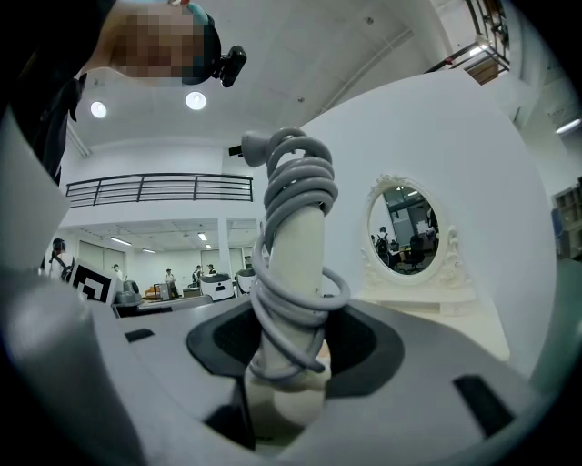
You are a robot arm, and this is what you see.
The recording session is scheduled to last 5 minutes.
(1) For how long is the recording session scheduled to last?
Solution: 5 minutes
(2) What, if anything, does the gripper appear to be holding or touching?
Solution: A pale, upright object wrapped in grey cord
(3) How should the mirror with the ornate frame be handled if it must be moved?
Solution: Gently, supporting the frame and avoiding the glass
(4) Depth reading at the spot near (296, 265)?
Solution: 8.5 cm.
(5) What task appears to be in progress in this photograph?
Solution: Handling an object with a coiled cord
